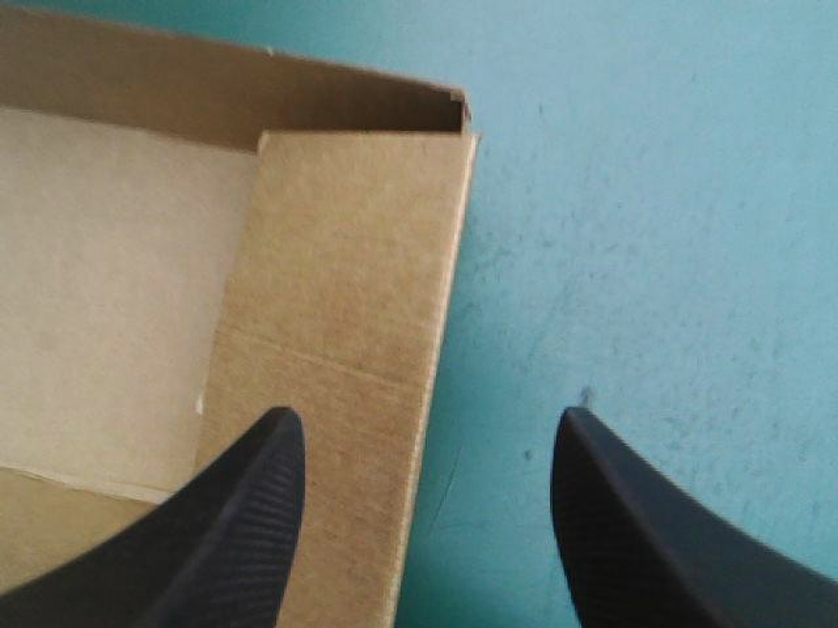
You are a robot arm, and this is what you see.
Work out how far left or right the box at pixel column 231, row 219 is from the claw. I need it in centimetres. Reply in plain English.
That's 9.4 centimetres to the left.

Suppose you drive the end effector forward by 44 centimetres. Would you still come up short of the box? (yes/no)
no

